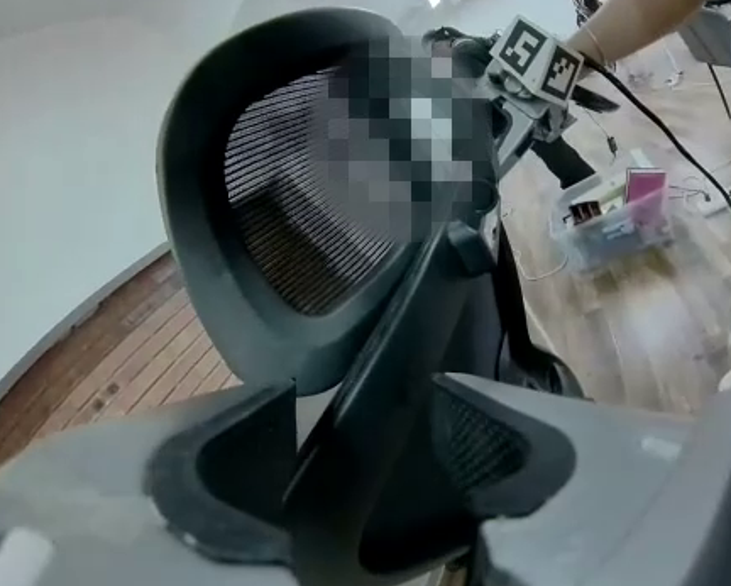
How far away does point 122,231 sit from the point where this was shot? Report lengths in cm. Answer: approx. 60.9 cm
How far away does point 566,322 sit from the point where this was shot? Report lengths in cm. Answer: approx. 105.4 cm
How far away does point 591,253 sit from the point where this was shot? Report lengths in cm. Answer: approx. 103.9 cm
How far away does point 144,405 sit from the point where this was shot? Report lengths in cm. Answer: approx. 65.7 cm
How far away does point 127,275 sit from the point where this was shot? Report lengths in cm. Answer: approx. 62.7 cm
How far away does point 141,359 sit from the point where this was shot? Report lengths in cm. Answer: approx. 68.1 cm
